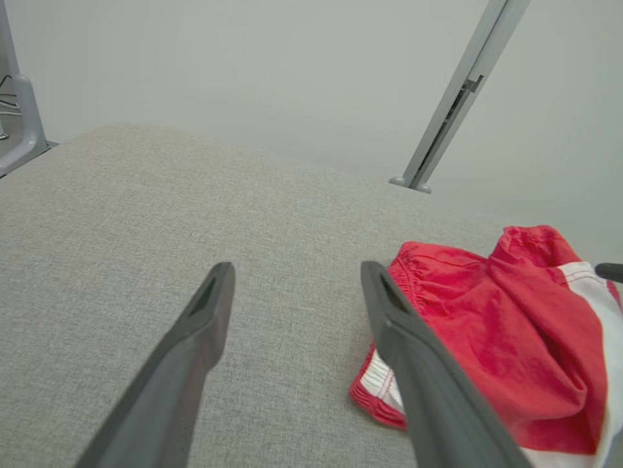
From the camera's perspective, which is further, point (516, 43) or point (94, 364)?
point (516, 43)

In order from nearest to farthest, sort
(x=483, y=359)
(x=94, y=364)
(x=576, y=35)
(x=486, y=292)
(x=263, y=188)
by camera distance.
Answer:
(x=94, y=364) < (x=483, y=359) < (x=486, y=292) < (x=263, y=188) < (x=576, y=35)

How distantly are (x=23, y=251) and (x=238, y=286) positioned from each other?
0.161 meters

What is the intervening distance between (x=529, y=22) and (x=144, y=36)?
0.775 metres

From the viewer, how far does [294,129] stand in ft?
2.524

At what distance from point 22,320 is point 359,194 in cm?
35.0

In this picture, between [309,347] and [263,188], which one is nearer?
[309,347]

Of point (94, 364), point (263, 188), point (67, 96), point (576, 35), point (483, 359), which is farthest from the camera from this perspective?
point (67, 96)

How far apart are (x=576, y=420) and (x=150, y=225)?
33.6cm

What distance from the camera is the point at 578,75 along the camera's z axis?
65.2 centimetres

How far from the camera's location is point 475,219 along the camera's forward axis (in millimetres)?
446

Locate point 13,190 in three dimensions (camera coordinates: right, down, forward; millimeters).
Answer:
(-271, -40, 277)

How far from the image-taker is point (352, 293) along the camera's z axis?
0.266 m

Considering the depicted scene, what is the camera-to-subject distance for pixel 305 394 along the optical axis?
0.638 ft

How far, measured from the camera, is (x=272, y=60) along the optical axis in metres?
0.683

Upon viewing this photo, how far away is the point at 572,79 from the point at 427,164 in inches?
12.86

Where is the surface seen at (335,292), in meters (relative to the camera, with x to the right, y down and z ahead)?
(0.020, 0.049, 0.263)

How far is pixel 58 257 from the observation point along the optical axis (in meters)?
0.228

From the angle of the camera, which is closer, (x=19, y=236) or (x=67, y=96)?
(x=19, y=236)

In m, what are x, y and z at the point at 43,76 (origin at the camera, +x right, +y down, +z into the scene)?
(-0.636, -0.375, 0.728)

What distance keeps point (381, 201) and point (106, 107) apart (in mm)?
740

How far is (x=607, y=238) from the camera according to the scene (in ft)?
2.842

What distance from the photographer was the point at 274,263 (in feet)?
0.893
